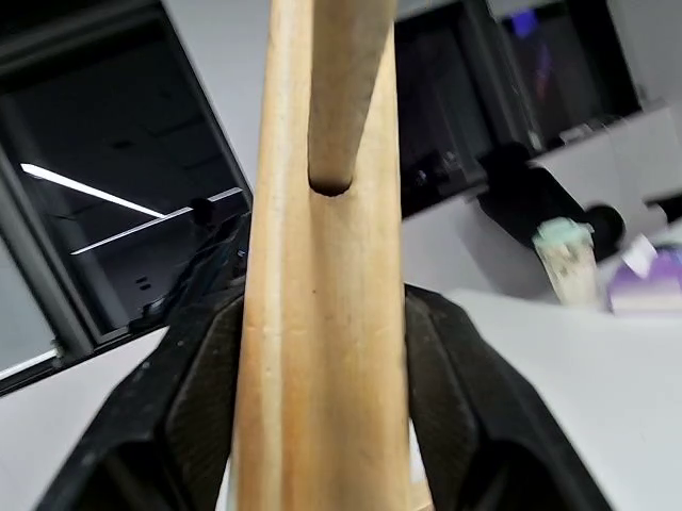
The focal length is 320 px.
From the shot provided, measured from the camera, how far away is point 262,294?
7.8 cm

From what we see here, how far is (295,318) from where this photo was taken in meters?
0.08

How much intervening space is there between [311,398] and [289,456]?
13mm

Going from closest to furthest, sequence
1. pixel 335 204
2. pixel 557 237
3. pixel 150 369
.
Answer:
pixel 150 369 → pixel 335 204 → pixel 557 237

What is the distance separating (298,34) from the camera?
9.9 cm

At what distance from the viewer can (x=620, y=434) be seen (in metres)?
0.35

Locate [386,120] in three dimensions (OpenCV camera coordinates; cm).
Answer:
(1.6, -4.3, 9.0)

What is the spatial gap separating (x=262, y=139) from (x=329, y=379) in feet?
0.22

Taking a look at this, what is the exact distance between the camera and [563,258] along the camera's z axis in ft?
1.98

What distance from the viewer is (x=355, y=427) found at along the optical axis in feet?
0.24

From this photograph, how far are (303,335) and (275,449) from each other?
0.03 meters

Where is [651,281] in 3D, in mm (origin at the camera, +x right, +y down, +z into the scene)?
(500, 11, 501)

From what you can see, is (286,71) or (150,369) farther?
(286,71)

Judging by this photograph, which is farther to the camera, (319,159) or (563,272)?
(563,272)

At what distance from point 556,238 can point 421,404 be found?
67.7 centimetres

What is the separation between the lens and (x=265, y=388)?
7.3cm

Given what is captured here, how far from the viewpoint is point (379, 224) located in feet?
0.27

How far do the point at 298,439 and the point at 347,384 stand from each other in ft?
0.05

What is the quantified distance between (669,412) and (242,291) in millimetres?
491

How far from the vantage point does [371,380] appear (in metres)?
0.07

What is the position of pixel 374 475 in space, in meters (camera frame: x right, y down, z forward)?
(0.010, 0.044, 0.071)

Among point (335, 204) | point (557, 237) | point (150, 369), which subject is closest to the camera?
point (150, 369)

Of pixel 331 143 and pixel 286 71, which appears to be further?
pixel 286 71
